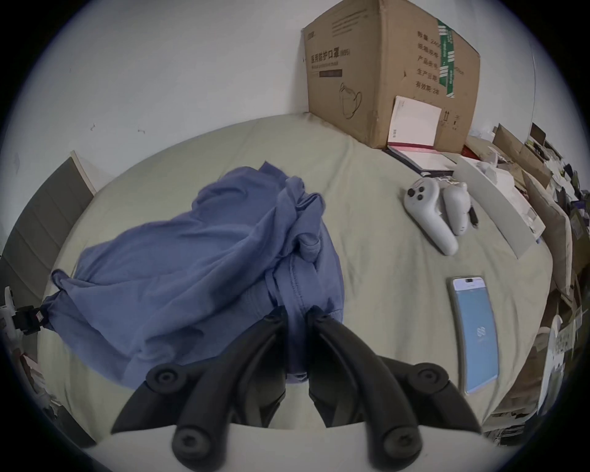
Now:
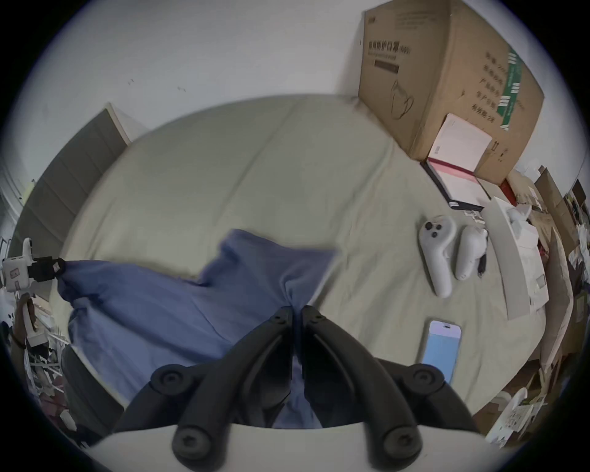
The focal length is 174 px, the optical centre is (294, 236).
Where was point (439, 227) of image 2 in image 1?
[421, 189]
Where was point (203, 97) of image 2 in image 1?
[162, 136]
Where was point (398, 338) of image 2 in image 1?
[428, 307]
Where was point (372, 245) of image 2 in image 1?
[362, 223]
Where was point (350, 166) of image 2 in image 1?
[317, 163]
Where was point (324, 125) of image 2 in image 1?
[282, 138]
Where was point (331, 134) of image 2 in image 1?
[291, 143]
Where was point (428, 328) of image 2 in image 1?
[453, 287]
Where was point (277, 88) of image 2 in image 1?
[231, 117]
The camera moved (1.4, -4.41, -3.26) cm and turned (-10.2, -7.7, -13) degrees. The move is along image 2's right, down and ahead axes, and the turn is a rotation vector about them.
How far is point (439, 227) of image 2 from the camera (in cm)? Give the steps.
In image 1: (421, 189)
Lens distortion: too large to triangulate
Estimated depth ≈ 20.9 cm
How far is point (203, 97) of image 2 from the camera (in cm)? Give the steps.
In image 1: (162, 136)
Lens distortion: too large to triangulate
Estimated depth ≈ 65.1 cm
